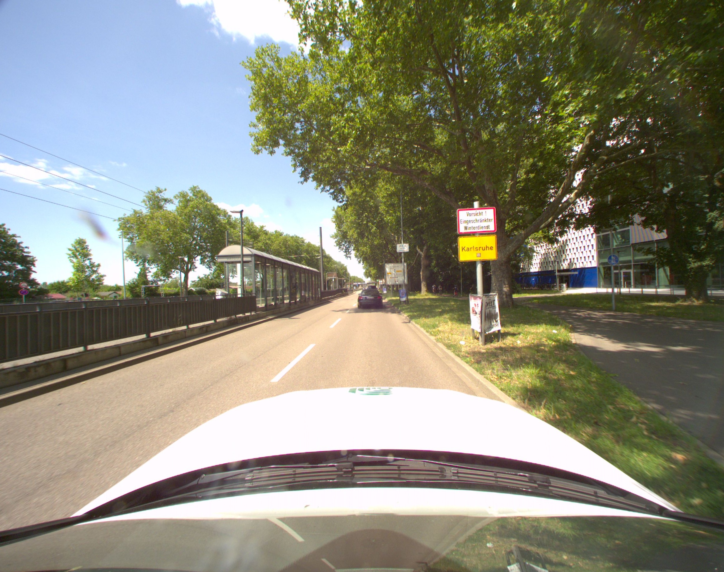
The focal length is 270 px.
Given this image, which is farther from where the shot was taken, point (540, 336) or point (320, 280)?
point (320, 280)

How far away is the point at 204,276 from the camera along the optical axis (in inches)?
3081

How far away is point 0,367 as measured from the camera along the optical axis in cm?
398

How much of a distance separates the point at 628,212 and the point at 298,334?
2474 cm

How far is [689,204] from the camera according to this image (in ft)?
60.6

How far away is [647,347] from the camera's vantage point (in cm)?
622

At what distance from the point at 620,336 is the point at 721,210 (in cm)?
1804

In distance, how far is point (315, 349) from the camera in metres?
7.08

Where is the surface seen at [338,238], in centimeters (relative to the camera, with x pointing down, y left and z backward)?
(-840, 531, -4987)

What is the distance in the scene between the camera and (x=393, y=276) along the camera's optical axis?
41495 millimetres

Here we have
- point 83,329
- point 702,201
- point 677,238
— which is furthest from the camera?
point 702,201

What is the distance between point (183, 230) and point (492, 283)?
44938mm

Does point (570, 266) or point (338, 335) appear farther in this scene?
point (570, 266)

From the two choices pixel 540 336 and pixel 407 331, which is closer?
pixel 540 336

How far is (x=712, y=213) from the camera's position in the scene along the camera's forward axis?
17031 mm

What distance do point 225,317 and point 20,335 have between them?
5.97 m

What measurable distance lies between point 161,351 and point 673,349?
11.8 metres

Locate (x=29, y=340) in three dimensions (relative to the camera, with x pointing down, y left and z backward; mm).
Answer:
(878, 5380, -4321)

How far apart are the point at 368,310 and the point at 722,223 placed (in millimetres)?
22292

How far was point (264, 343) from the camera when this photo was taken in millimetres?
7780

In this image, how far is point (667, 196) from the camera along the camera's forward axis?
17712 mm

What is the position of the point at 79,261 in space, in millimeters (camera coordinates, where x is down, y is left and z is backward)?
(-2641, 33313, -31333)

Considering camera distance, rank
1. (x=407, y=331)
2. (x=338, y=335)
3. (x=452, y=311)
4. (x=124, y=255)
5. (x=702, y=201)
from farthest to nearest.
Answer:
1. (x=124, y=255)
2. (x=702, y=201)
3. (x=452, y=311)
4. (x=407, y=331)
5. (x=338, y=335)
